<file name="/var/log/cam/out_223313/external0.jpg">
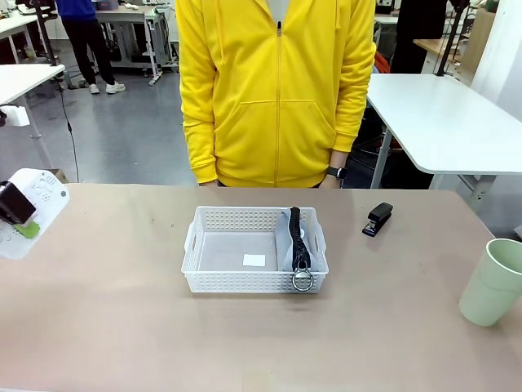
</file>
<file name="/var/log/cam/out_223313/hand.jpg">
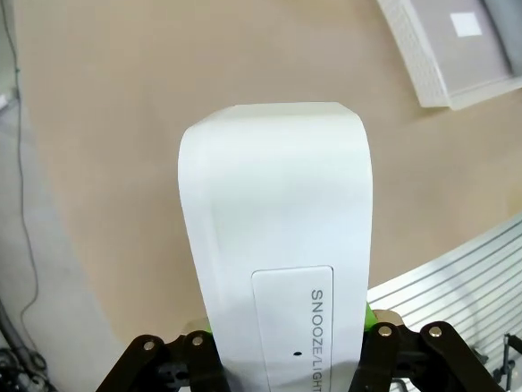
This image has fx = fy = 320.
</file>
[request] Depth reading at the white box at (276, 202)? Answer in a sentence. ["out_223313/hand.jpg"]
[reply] The z-distance from the camera to the white box at (276, 202) is 7.5 centimeters.
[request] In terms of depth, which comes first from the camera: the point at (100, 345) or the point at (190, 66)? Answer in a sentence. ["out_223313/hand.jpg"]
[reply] Depth-wise, of the point at (100, 345) and the point at (190, 66), the nearer is the point at (190, 66).
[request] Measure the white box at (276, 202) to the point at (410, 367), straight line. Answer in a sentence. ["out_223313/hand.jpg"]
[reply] The actual distance between the white box at (276, 202) and the point at (410, 367) is close to 7.5 centimeters.
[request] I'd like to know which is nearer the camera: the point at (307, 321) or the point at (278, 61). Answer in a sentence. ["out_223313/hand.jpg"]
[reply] Looking at the point at (307, 321) and the point at (278, 61), what sits nearer the lens is the point at (307, 321).
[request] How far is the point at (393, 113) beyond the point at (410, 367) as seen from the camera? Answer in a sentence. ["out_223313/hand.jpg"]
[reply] Along the optical axis, the point at (393, 113) is offset behind the point at (410, 367) by 26.9 centimeters.
